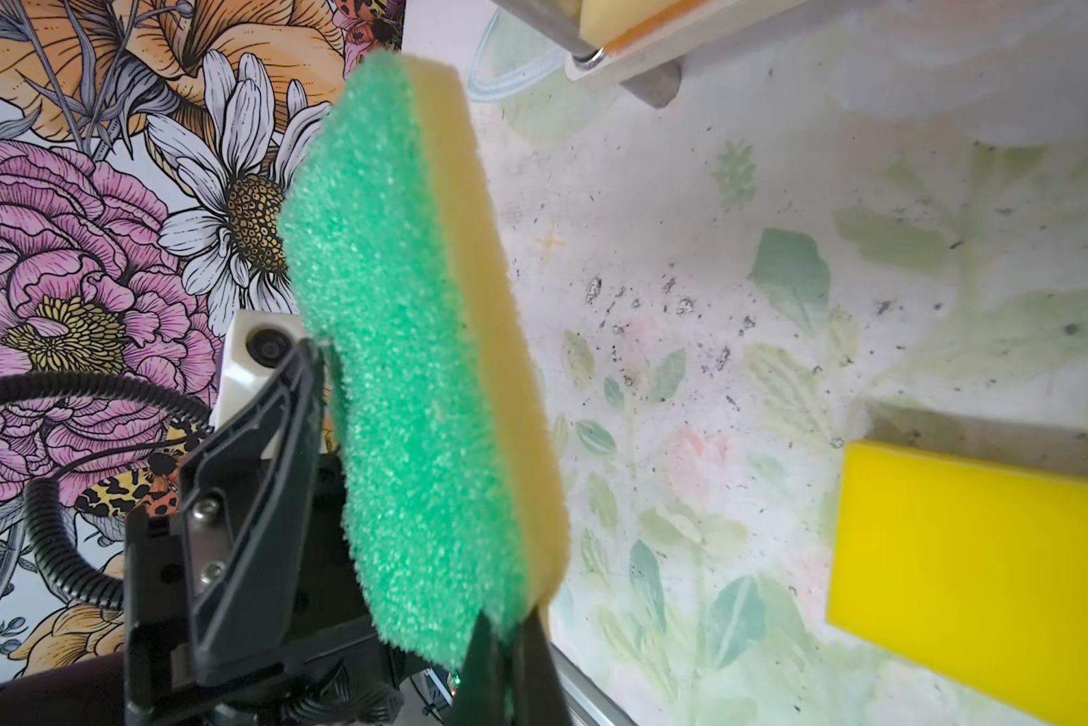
Input: Give me the longest visible dimension of the green-topped sponge. Give it in cm. Just the number.
Output: 10.3
